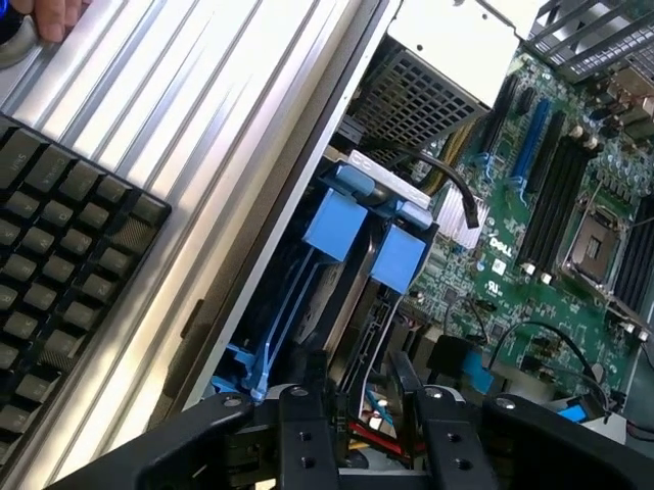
**Compare the spot at pixel x=65, y=339 with the spot at pixel x=484, y=427: which one is closer to the camera?**
Going with the spot at pixel x=484, y=427.

**Taking 60 cm as the threshold, is the spot at pixel x=509, y=146 beyond it from the camera?**
nope

**Find the distance between the spot at pixel x=636, y=242 and the spot at pixel x=484, y=427.**
roughly 42.1 cm

**How far does the spot at pixel x=328, y=118 lie from the point of view of this shot?**
Around 15.9 cm.

